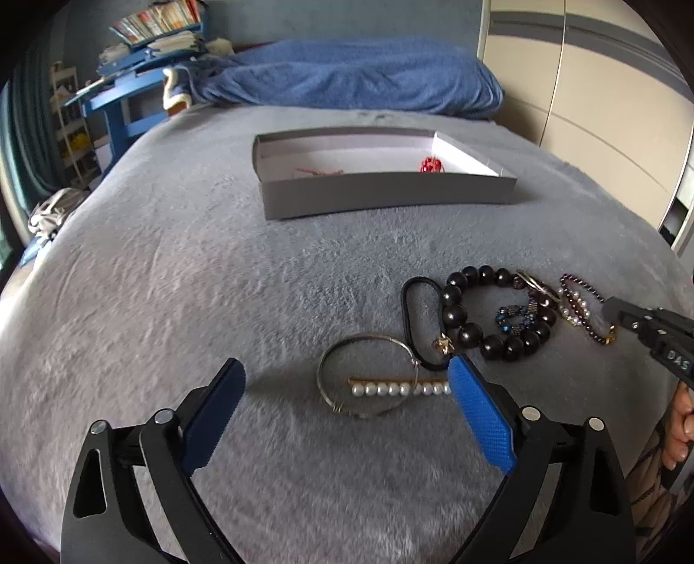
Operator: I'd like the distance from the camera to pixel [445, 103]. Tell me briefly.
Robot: Estimated at 80.6 centimetres.
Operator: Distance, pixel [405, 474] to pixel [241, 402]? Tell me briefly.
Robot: My estimate is 7.9 centimetres.
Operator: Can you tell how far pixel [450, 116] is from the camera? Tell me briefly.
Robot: 85.9 centimetres from the camera.
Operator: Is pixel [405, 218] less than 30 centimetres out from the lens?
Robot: yes
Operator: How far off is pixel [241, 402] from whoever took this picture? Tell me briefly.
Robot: Somewhere near 10.8 centimetres.
